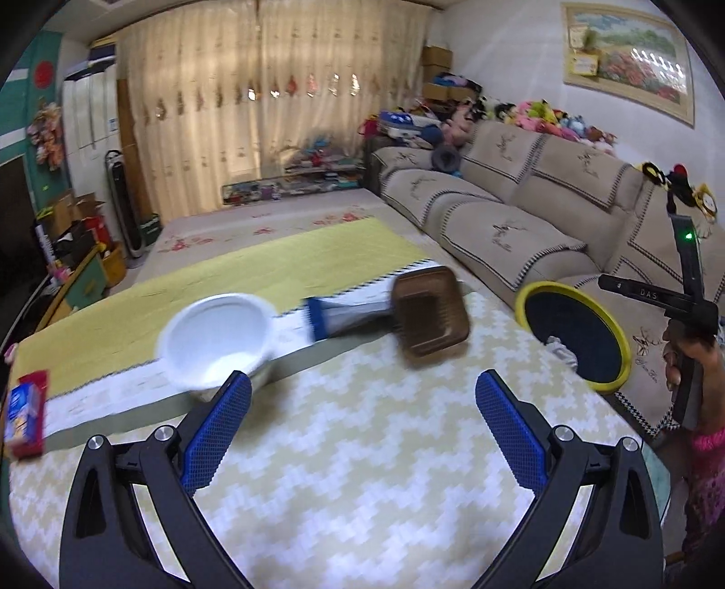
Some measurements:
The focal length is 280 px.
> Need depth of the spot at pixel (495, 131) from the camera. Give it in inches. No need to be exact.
Its depth is about 63 in.
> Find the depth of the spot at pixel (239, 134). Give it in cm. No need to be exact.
That's 213 cm.
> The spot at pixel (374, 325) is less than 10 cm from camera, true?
No.
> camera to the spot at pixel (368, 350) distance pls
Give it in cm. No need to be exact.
It's roughly 24 cm from the lens.
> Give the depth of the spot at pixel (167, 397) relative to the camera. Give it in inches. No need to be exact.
It's roughly 7 in from the lens.
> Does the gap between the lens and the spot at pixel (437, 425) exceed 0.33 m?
No.
